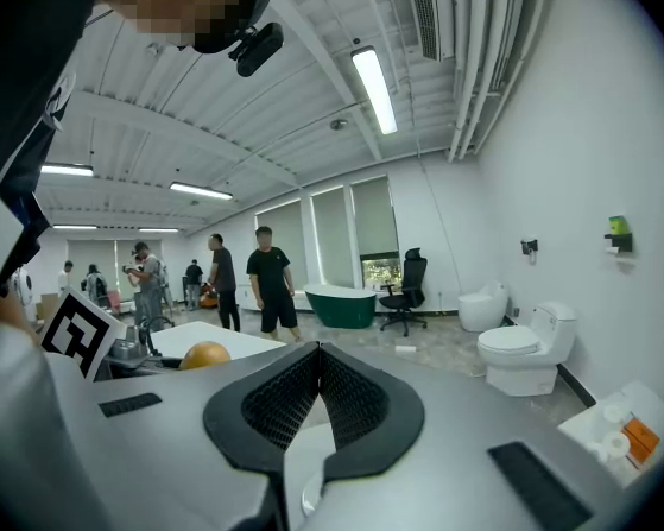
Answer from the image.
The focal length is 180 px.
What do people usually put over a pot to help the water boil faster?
A lid

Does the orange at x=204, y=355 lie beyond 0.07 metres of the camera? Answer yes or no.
yes

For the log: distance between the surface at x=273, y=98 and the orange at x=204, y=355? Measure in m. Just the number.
2.3

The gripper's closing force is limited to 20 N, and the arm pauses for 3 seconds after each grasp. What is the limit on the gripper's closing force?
The gripper's closing force is limited to 20 N.

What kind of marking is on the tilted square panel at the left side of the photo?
It has a blocky black-and-white square marker pattern.

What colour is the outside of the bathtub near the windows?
The outside of the bathtub is dark green.

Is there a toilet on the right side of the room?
Yes, there is a toilet on the right side of the room.

